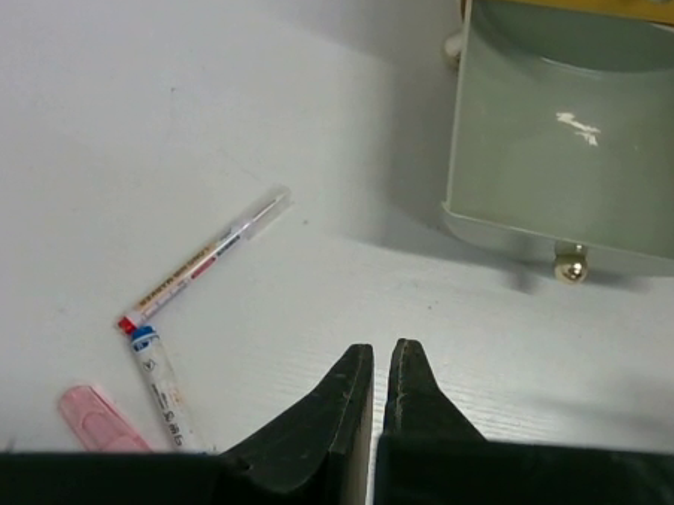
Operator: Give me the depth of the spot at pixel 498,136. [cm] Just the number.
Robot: 44.4
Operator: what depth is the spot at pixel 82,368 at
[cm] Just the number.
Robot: 34.1
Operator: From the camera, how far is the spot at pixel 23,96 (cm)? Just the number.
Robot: 38.3
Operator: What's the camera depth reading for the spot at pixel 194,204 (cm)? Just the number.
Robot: 38.2
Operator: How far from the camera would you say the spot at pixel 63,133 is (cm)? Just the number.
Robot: 38.1
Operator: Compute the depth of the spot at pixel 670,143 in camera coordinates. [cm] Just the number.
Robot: 42.8
